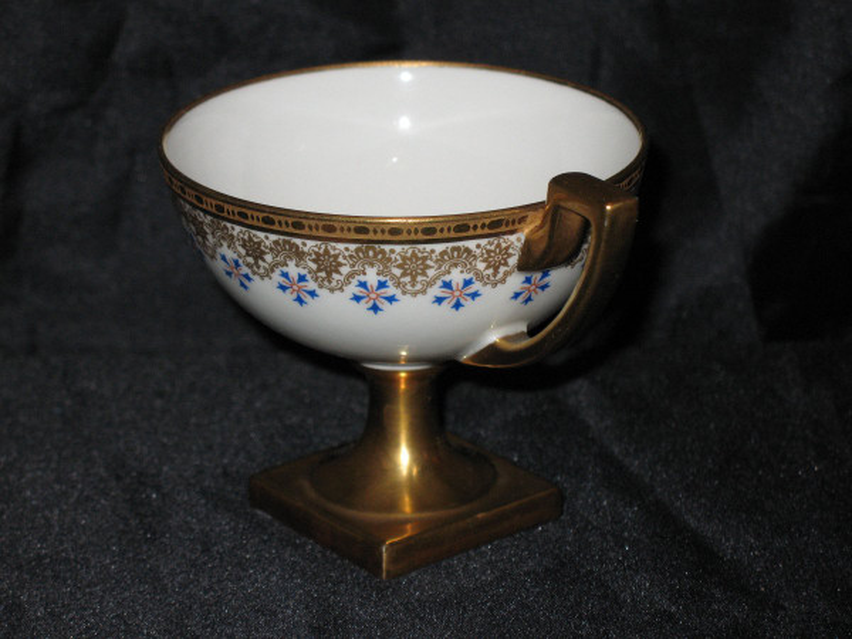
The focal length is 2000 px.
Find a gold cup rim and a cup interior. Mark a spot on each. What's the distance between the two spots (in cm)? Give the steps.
Gold cup rim: pixel (379, 222), depth ≈ 31.9 cm
Cup interior: pixel (398, 141), depth ≈ 39.2 cm
Difference in the image plane ≈ 1.9 cm
Depth difference = 39.2 − 31.9 = 7.3 cm
Total distance = √(difference in the image plane² + depth difference²) = √(1.9² + 7.3²) = 7.5 cm
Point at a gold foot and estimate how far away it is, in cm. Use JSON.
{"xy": [403, 486], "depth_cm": 37.0}
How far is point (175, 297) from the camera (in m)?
0.450
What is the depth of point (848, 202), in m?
0.436
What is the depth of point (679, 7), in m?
0.425
